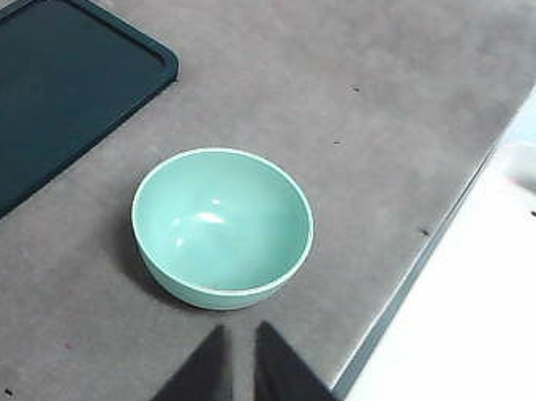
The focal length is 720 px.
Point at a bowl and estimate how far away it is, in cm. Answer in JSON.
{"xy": [223, 223], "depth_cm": 51.9}
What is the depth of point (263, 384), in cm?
10.1
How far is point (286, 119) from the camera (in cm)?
61.5
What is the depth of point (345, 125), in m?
0.62
